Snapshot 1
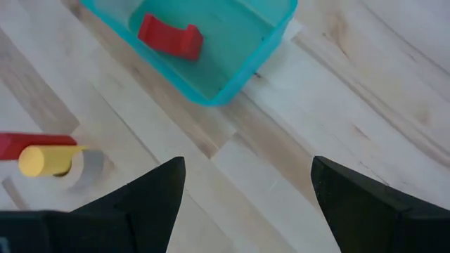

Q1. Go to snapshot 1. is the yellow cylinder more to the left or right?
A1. Left.

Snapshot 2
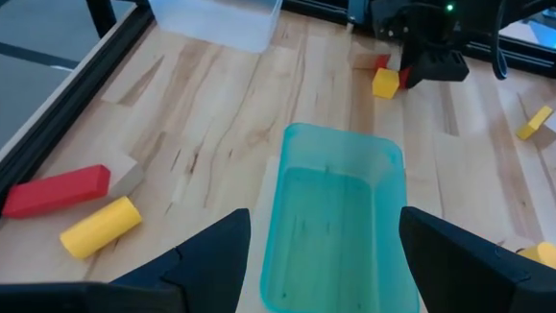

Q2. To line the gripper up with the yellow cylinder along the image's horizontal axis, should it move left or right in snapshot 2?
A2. Left.

